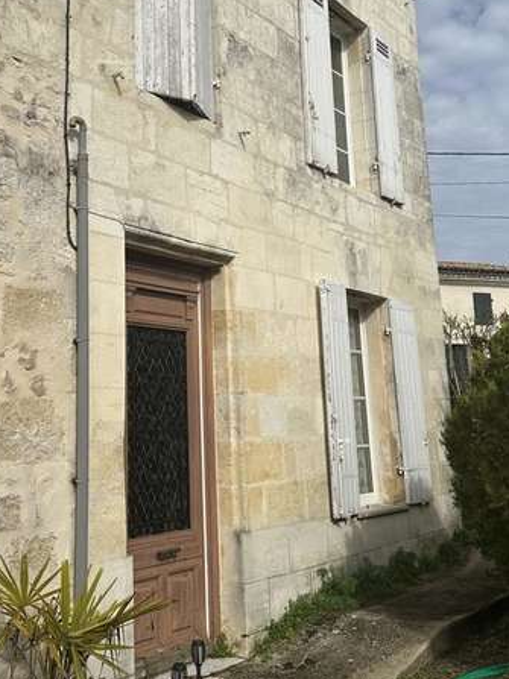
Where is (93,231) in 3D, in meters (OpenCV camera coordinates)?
(-0.85, -0.57, 4.53)

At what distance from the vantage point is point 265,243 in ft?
20.0

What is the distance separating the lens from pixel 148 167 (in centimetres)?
499

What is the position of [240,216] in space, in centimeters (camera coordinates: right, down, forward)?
(-9, -83, 583)

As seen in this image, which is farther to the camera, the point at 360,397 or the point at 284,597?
the point at 360,397

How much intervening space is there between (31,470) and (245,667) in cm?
198

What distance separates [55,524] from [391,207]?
16.4 ft

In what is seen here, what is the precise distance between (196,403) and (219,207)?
1267mm

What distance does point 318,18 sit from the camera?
23.6 ft

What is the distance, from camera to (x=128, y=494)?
495cm

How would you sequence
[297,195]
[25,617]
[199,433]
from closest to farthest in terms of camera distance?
[25,617] → [199,433] → [297,195]

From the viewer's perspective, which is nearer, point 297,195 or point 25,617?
point 25,617

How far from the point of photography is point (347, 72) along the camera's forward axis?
8.14 meters

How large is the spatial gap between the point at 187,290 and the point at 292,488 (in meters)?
1.58

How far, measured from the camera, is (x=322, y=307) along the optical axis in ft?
21.7

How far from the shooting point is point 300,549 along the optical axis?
609 centimetres

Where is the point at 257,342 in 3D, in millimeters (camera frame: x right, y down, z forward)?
(17, 15, 5885)

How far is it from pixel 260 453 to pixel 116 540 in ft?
4.99

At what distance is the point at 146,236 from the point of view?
4945mm

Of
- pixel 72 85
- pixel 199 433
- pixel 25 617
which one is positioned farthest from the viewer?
pixel 199 433

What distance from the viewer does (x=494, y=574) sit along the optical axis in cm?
724

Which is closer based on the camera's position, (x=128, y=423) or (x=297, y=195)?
(x=128, y=423)

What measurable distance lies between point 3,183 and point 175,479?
2178 millimetres
